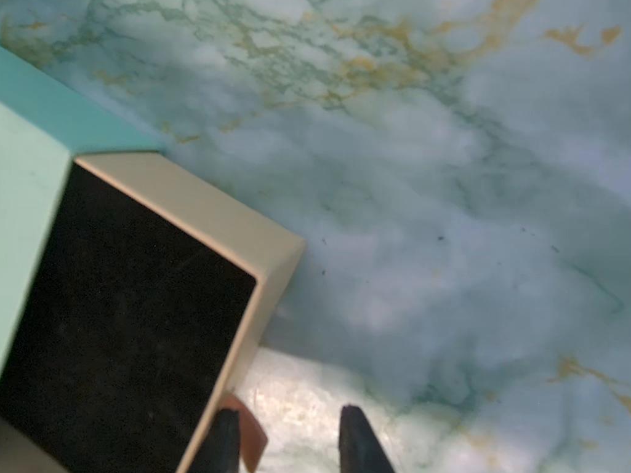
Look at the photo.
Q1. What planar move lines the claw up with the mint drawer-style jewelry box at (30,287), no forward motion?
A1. left 0.058 m, up 0.028 m

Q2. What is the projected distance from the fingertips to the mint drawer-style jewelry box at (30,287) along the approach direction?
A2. ~0.013 m

